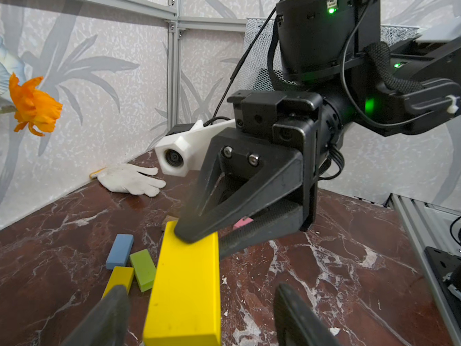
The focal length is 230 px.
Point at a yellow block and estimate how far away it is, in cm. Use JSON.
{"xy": [183, 317], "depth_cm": 9.0}
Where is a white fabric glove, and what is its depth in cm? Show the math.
Pixel: (119, 177)
Endpoints: (91, 174), (165, 183)
Size in the image = sqrt((165 - 91)^2 + (183 - 174)^2) = 75 px
Actual size: about 19.9 cm
Depth = focal length * actual size / size in the image = 230 * 19.9 / 75 = 61.0 cm
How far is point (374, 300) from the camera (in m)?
0.361
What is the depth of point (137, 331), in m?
0.294
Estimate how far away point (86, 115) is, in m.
0.571
